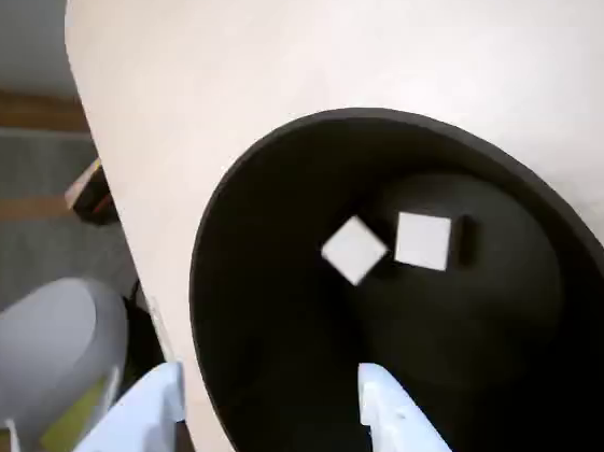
est. distance the spot at pixel x=515, y=208 to the pot at x=265, y=324: 5 inches.
the spot at pixel x=515, y=208 z-depth: 7 inches.
the pot at x=265, y=324 camera distance: 8 inches.
the spot at pixel x=403, y=181 depth estimate: 8 inches.
